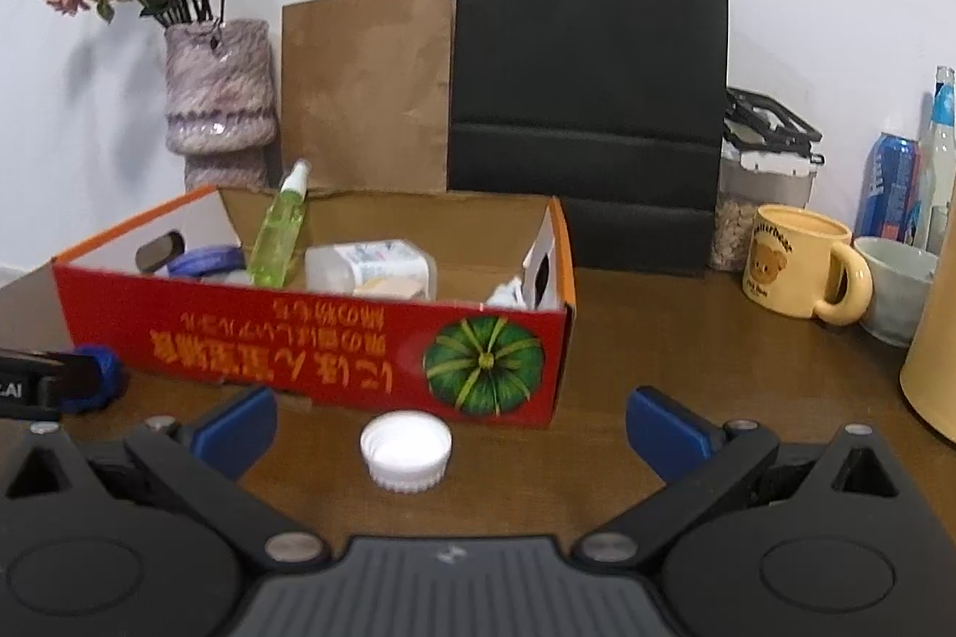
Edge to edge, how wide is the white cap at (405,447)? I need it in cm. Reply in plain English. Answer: Width-wise, the white cap at (405,447) comes in at 3.9 centimeters.
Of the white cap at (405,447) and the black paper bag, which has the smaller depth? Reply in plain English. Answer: Between the white cap at (405,447) and the black paper bag, the one more in the foreground is the white cap.
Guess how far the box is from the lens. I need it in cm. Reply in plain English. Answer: The camera sees the box at a depth of 25.9 centimeters.
